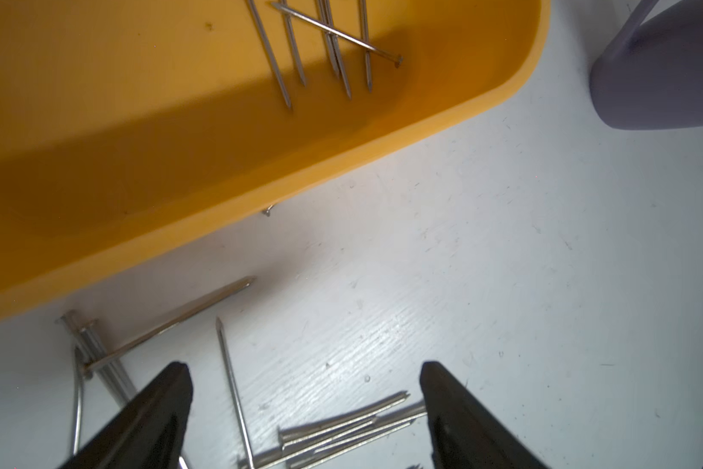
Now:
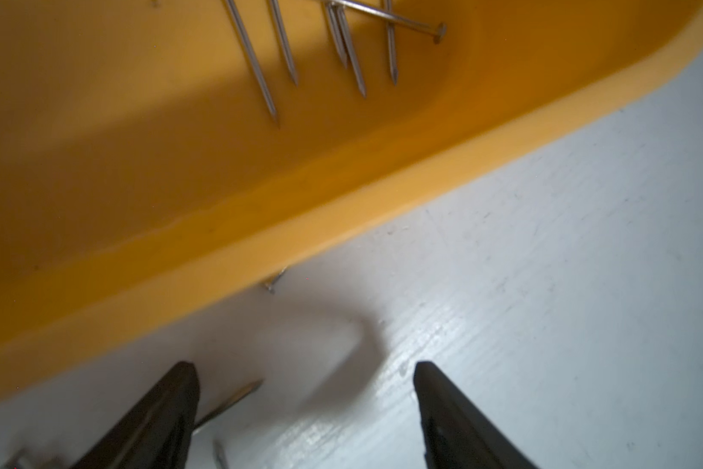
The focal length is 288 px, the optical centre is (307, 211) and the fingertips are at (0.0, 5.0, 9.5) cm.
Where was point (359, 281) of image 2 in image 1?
[328, 217]
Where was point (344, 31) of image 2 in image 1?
[337, 53]
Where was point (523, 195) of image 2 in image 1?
[442, 174]
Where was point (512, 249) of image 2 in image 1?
[432, 210]
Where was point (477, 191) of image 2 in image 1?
[412, 167]
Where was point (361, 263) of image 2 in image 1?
[330, 205]
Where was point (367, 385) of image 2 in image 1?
[327, 290]
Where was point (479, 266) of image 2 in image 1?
[410, 218]
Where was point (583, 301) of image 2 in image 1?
[476, 252]
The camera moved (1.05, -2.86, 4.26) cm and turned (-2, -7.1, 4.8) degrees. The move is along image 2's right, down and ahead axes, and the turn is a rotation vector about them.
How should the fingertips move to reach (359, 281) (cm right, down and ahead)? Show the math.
Match in image 1: (328, 217)
Lens distortion: small
With the camera's turn undone = (328, 217) rotated by (2, 7.1, -4.8) degrees = (364, 204)
Parallax in y = 204 - 281 = -77 px
Pixels from centre = 204 - 211 = -7 px
Depth = (focal length * move down - pixels from centre * move ahead) / parallax = (288 * (-2.86) - (-7) * 4.26) / (-77) = (-823.68 - (-29.82)) / (-77) = -793.86 / (-77) = 10.3 cm
Right of the camera = (x - centre x) * depth / focal length = (359 - 307) * 10.3 / 288 = 1.9 cm
Down from the camera = (y - centre y) * depth / focal length = (281 - 211) * 10.3 / 288 = 2.5 cm
Offset = (right, down, depth) - fingertips = (1.9, 2.5, 10.3) - (0.0, 5.0, 9.5) = (1.9, -2.5, 0.8) cm
Between the fingers? no
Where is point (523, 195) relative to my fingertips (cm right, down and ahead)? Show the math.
Match in image 1: (442, 174)
Lens distortion: small
With the camera's turn undone = (442, 174) rotated by (2, 7.1, -4.8) degrees = (485, 147)
Parallax in y = 147 - 195 = -48 px
Pixels from centre = 147 - 211 = -64 px
Depth = (focal length * move down - pixels from centre * move ahead) / parallax = (288 * (-2.86) - (-64) * 4.26) / (-48) = (-823.68 - (-272.64)) / (-48) = -551.04 / (-48) = 11.5 cm
Right of the camera = (x - centre x) * depth / focal length = (523 - 307) * 11.5 / 288 = 8.6 cm
Down from the camera = (y - centre y) * depth / focal length = (195 - 211) * 11.5 / 288 = -0.6 cm
Offset = (right, down, depth) - fingertips = (8.6, -0.6, 11.5) - (0.0, 5.0, 9.5) = (8.6, -5.6, 2.0) cm
Between the fingers? no
